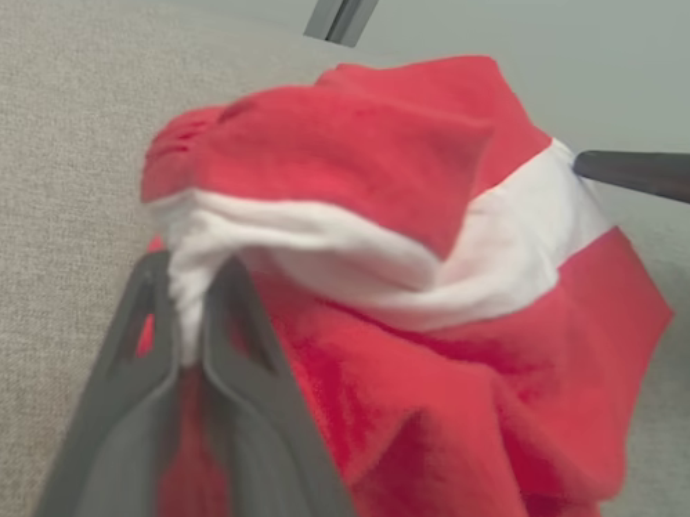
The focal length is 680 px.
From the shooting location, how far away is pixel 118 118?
0.255 m

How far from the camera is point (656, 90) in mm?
955

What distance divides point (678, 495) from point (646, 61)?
79.5 centimetres

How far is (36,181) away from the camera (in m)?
0.208

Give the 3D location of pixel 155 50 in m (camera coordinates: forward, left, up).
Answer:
(0.319, 0.092, 0.102)

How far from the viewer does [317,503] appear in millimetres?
65

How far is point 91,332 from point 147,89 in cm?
14.1

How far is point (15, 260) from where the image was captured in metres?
0.182

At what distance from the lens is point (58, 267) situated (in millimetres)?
188

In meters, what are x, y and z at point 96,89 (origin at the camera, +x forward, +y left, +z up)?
(0.264, 0.102, 0.070)

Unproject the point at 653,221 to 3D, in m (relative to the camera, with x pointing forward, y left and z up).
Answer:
(0.400, -0.160, 0.020)

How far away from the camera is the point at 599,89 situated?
92.9 centimetres

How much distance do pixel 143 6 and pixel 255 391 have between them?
1.131ft

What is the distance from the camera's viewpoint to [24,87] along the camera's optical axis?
0.802 feet

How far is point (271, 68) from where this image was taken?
0.353 meters

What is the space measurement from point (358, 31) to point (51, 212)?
630 millimetres
